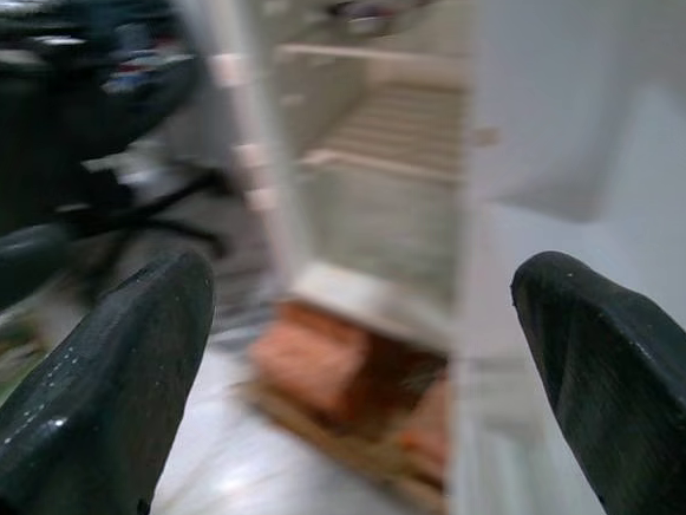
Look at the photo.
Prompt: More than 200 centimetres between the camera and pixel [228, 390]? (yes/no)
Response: no

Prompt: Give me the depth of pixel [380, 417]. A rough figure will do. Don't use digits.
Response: eighty-nine centimetres

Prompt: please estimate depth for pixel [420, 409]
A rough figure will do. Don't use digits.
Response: seventy-four centimetres

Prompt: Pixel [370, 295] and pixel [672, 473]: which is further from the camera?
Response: pixel [370, 295]

